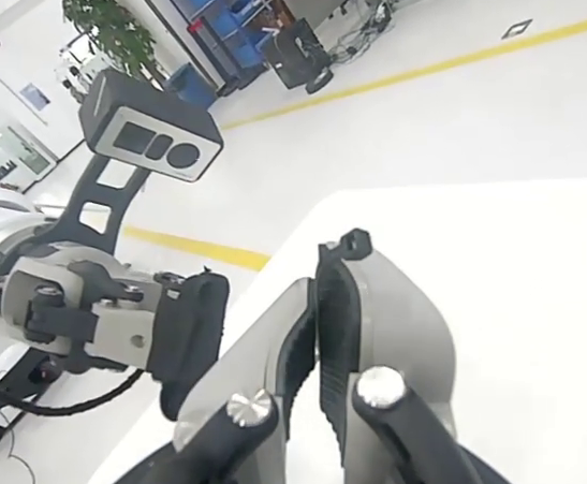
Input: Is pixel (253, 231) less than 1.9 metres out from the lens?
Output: No.
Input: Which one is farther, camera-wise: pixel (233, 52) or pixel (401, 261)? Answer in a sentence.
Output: Between pixel (233, 52) and pixel (401, 261), the object deeper in the scene is pixel (233, 52).
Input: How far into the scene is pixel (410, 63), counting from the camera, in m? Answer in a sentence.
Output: The scene depth at pixel (410, 63) is 3.02 metres.
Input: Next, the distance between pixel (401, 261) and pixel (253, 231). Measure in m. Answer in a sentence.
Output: Pixel (401, 261) and pixel (253, 231) sit about 2.13 metres from each other.
